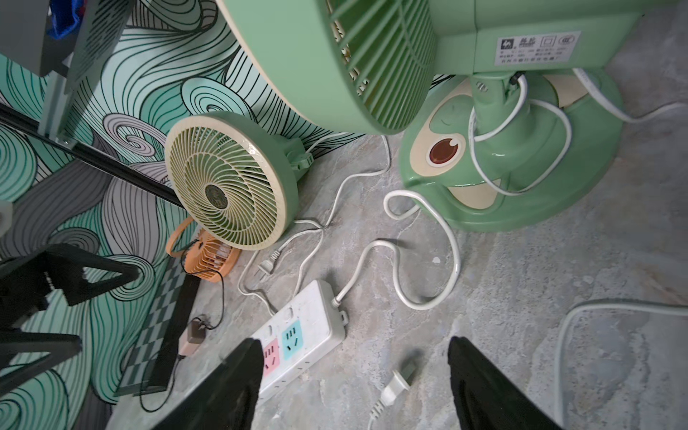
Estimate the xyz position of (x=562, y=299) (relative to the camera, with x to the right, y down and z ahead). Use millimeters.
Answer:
(172, 66, 195)

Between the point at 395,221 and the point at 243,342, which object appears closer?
the point at 243,342

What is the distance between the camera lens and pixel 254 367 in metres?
0.091

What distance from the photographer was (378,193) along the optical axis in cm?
37.7

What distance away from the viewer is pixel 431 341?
0.795 feet

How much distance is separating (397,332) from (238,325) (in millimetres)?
312

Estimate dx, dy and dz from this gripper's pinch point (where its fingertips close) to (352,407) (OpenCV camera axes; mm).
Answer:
(2, 146, 165)

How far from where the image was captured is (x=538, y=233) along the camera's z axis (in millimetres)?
224

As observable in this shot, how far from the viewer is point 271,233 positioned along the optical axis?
43.1cm

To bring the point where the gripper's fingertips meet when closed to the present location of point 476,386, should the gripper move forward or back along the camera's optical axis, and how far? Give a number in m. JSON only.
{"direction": "back", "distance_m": 0.019}

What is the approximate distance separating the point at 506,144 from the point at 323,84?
19.9cm

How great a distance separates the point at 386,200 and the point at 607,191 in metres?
0.200

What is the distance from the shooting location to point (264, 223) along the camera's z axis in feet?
1.369

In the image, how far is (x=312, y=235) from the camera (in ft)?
1.411

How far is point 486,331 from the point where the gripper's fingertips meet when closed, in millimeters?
179

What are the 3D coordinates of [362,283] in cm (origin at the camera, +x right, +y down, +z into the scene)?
(1.8, 9.0, 32.3)

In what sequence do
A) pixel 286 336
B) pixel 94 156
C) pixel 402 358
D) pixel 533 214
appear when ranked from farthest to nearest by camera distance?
pixel 94 156 > pixel 286 336 > pixel 402 358 > pixel 533 214

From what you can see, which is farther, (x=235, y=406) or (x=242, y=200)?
(x=242, y=200)

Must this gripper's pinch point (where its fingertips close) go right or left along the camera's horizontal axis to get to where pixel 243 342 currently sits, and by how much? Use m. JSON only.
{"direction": "left", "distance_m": 0.040}

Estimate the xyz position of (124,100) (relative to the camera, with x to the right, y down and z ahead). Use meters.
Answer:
(-0.467, -0.215, 0.500)

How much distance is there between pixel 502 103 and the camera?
19.6 cm

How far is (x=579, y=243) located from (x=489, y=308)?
0.090 metres

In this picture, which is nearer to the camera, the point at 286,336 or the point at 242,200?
the point at 286,336

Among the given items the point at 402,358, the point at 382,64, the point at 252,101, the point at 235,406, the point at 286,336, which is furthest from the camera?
the point at 252,101

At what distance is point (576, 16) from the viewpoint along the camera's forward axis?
0.403ft

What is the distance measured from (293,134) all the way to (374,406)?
0.445m

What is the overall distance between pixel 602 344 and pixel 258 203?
0.413 metres
